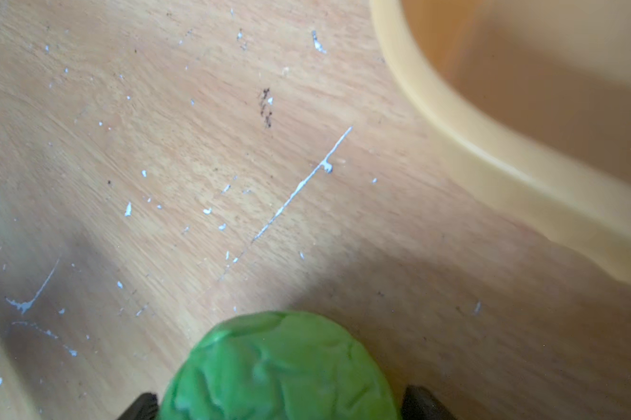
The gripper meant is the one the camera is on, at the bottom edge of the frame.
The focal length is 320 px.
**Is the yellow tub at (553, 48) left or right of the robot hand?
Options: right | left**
right

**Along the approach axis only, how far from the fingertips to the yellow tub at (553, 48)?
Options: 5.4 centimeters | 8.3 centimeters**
5.4 centimeters

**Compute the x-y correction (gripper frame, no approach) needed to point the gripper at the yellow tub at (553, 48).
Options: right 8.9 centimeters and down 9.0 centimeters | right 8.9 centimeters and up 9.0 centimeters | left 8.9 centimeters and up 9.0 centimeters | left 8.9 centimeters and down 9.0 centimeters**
right 8.9 centimeters and up 9.0 centimeters

